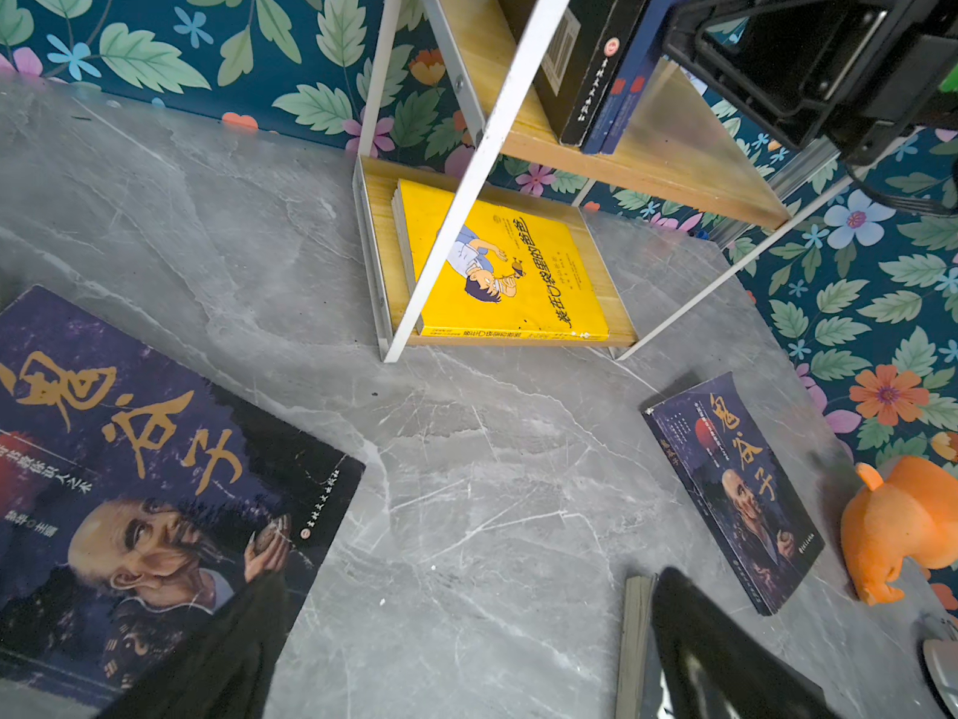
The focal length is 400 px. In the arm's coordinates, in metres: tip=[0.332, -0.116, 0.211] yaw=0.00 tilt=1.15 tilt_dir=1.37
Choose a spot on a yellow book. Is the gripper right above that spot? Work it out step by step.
Yellow book: at (514, 286)
Going straight down, the gripper lands at: (327, 650)
Offset right in the image ≈ 0.108 m
Offset up in the image ≈ 0.268 m
Image right, in the arm's axes = (cos(yaw), sin(yaw)) = (cos(0.00), sin(0.00)) = (1.000, 0.000)
Image up, in the arm's axes = (-sin(yaw), cos(yaw)) = (0.000, 1.000)
Move = offset right × image right + offset up × image up = 0.108 × (1.000, 0.000) + 0.268 × (0.000, 1.000) = (0.108, 0.268) m
New position = tip + move = (0.332, -0.116) + (0.108, 0.268) = (0.440, 0.152) m
Length of the move = √(0.108² + 0.268²) = 0.289 m
Lined up (within 0.02 m)? 0.289 ≥ 0.02, so no
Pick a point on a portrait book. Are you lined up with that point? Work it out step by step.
Portrait book: at (115, 493)
Going straight down, the gripper lands at: (327, 650)
Offset right in the image ≈ -0.126 m
Offset up in the image ≈ 0.062 m
Image right, in the arm's axes = (cos(yaw), sin(yaw)) = (cos(0.00), sin(0.00)) = (1.000, 0.000)
Image up, in the arm's axes = (-sin(yaw), cos(yaw)) = (0.000, 1.000)
Move = offset right × image right + offset up × image up = -0.126 × (1.000, 0.000) + 0.062 × (0.000, 1.000) = (-0.126, 0.062) m
New position = tip + move = (0.332, -0.116) + (-0.126, 0.062) = (0.206, -0.054) m
Length of the move = √((-0.126)² + 0.062²) = 0.140 m
Lined up (within 0.02 m)? 0.140 ≥ 0.02, so no
